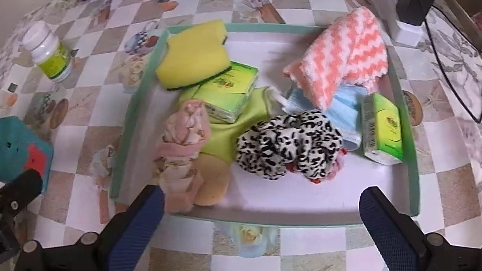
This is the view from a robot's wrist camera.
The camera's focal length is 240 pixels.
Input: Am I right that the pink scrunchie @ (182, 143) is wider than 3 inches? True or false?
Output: False.
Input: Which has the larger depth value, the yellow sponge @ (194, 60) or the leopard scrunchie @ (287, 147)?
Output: The yellow sponge.
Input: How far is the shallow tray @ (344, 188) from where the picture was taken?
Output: 8.6 inches.
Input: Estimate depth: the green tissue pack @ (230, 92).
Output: 9.3 inches.
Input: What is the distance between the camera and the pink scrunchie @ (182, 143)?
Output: 7.7 inches.
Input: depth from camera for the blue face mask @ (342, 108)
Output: 9.2 inches.
